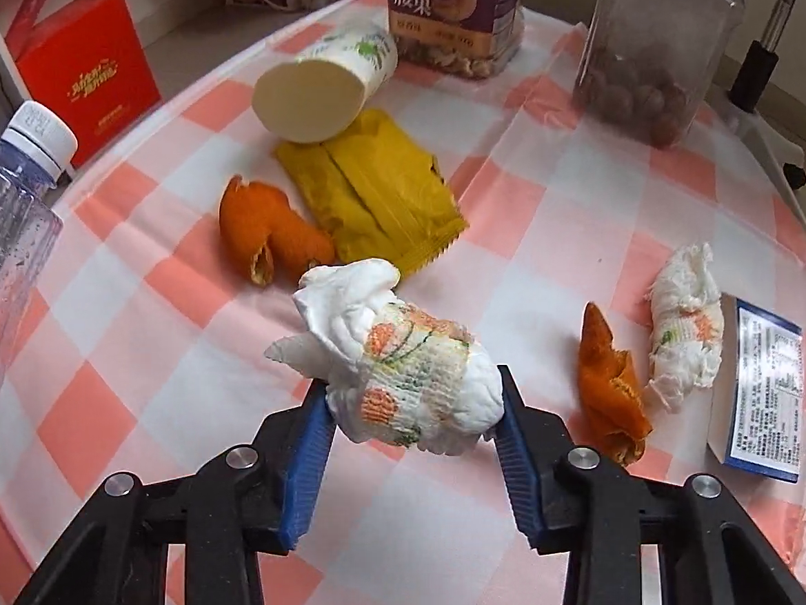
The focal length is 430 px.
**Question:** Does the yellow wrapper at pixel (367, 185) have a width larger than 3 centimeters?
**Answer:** Yes

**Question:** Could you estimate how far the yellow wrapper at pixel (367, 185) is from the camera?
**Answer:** 8.2 inches from the camera.

